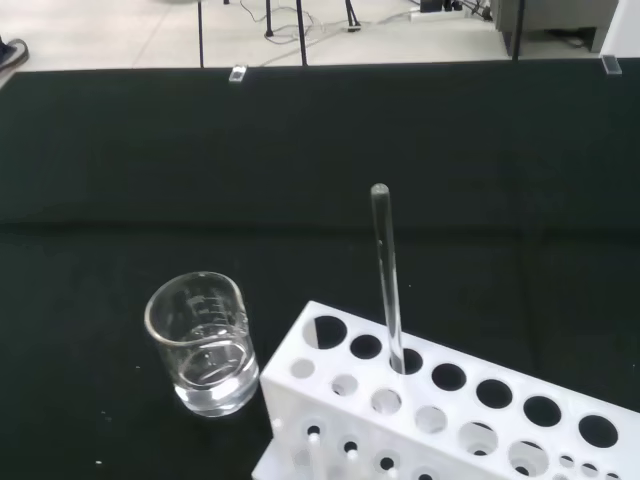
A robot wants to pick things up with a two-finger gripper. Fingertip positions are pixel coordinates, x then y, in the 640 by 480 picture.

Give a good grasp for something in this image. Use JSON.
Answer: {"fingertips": [[141, 356], [260, 311]]}

